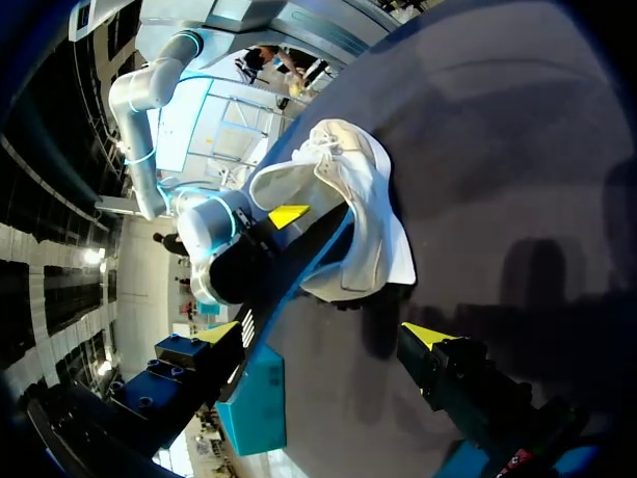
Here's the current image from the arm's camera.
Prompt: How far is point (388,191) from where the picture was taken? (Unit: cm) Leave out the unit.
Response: 26.7

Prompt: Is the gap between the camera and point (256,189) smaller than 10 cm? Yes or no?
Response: no

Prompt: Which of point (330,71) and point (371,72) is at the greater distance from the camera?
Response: point (330,71)

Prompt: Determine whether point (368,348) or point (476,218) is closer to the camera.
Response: point (476,218)

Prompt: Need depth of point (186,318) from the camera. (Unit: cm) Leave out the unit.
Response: 585.1

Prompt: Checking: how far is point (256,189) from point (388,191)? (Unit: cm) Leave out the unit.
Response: 16.2

